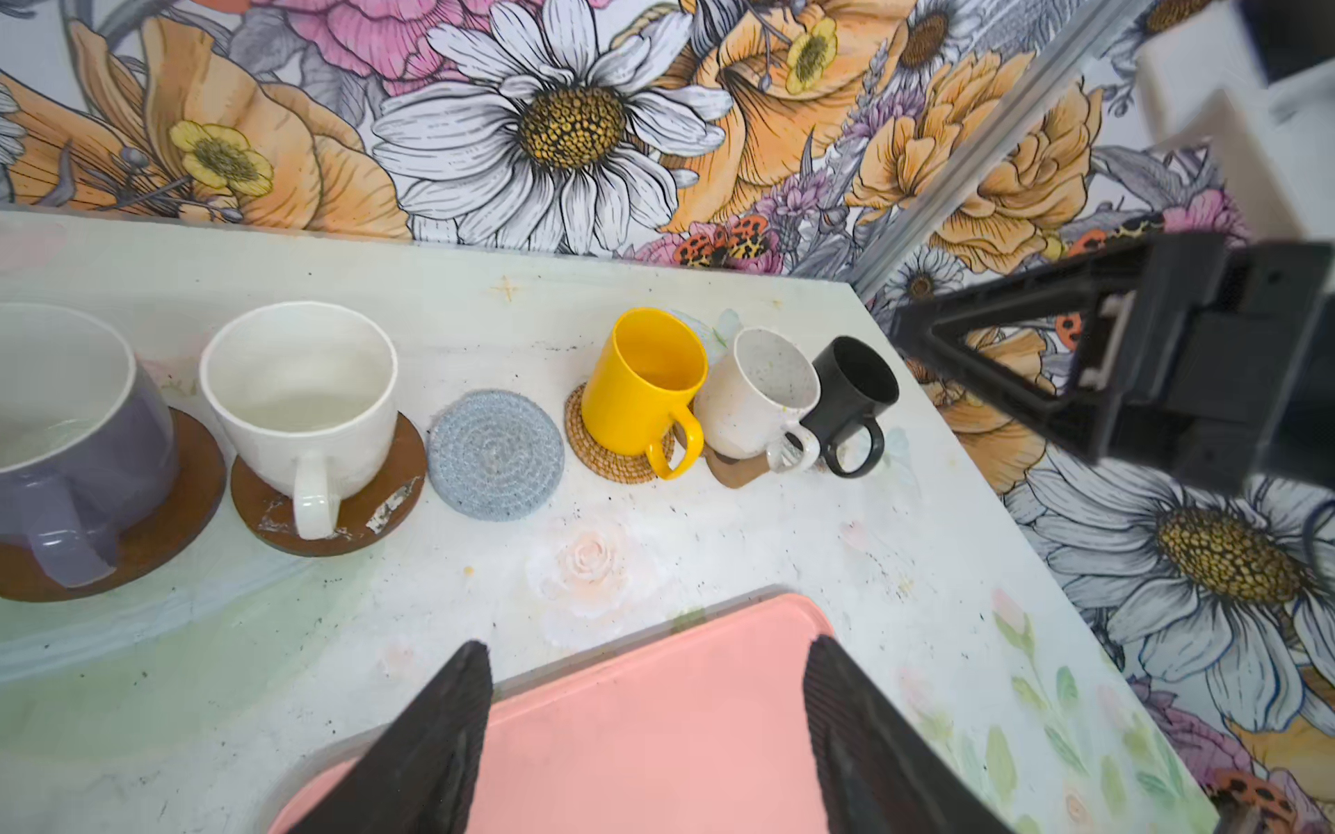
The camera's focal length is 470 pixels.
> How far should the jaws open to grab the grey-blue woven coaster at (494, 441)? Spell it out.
Ten centimetres.
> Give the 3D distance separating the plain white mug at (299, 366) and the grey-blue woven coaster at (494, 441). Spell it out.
Fourteen centimetres.
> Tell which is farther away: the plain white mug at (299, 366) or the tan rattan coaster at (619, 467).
The tan rattan coaster.
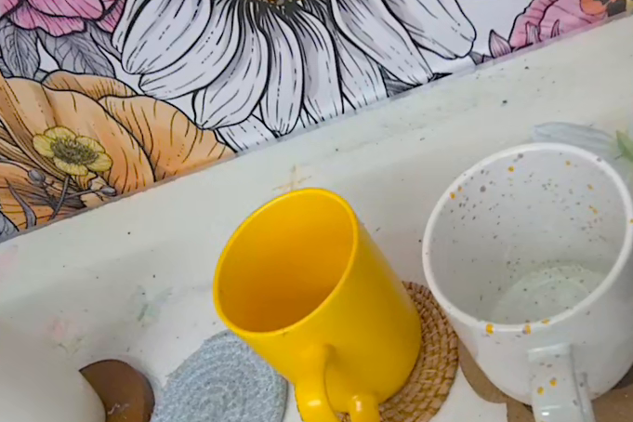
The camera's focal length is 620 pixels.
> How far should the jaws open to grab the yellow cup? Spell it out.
Seven centimetres.
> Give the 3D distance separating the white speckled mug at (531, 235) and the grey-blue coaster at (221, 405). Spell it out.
Twenty-two centimetres.
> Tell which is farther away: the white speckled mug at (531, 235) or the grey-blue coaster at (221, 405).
The grey-blue coaster.
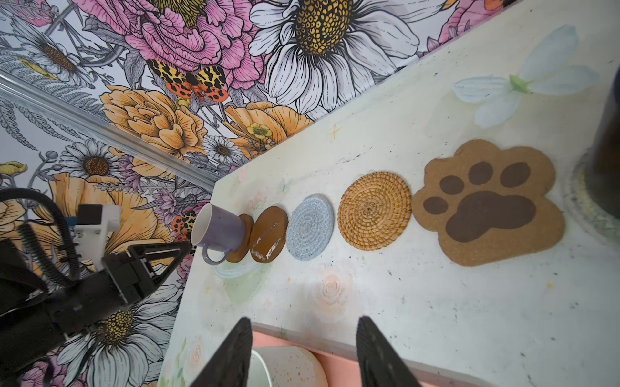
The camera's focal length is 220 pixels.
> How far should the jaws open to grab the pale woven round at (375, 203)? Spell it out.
Ten centimetres.
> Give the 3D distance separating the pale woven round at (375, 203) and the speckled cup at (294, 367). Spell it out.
Twenty-one centimetres.
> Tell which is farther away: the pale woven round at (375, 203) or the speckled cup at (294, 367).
The pale woven round.
